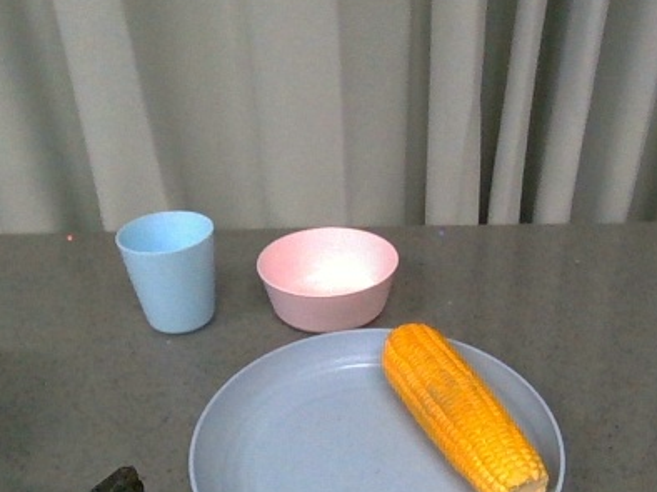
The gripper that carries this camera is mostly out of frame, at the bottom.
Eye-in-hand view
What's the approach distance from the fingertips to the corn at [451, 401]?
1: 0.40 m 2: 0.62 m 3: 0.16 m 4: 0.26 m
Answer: 4
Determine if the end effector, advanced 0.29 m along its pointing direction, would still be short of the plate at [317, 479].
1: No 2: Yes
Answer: 1
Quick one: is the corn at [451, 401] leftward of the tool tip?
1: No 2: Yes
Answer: 1
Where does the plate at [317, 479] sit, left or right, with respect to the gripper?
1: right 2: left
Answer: 2
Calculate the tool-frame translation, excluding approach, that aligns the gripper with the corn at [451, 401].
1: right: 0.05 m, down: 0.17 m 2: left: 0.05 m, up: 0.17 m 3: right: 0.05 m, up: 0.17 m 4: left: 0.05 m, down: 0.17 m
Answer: 1
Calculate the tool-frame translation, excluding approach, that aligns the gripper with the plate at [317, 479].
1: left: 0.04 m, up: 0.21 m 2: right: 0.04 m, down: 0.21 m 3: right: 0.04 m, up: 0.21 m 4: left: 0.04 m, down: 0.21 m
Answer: 4
